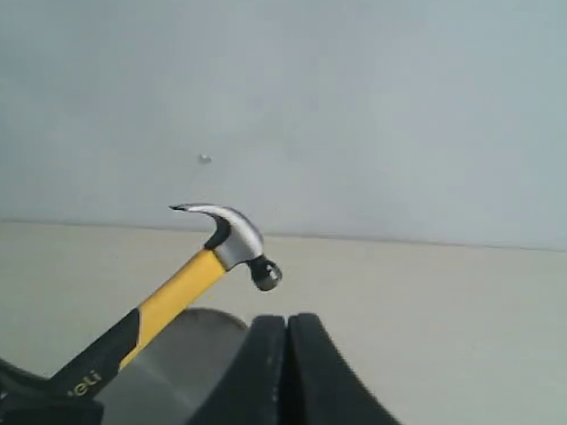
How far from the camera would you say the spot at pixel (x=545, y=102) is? I'd say 22.5 inches.
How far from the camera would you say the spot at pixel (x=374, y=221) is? I'd say 29.2 inches.
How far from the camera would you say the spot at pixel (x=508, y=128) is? I'd say 23.7 inches.
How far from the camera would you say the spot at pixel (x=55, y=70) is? I'd say 30.0 inches.
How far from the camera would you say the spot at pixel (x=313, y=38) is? I'd say 24.0 inches.
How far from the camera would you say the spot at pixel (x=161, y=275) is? I'd say 31.0 inches.
